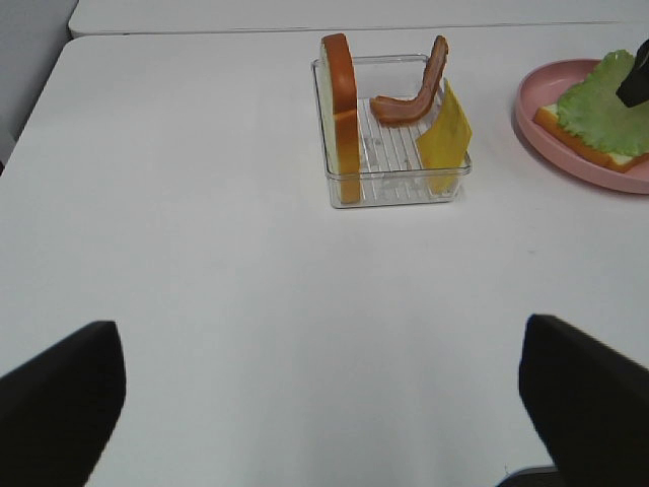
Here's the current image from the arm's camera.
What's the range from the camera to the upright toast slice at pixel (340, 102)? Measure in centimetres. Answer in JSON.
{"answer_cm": 41.3}
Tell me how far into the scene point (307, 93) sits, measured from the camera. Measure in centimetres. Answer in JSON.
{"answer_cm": 60.5}
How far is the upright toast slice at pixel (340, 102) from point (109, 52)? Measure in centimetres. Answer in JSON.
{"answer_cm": 39.8}
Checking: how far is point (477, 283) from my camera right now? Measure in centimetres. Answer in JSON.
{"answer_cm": 43.2}
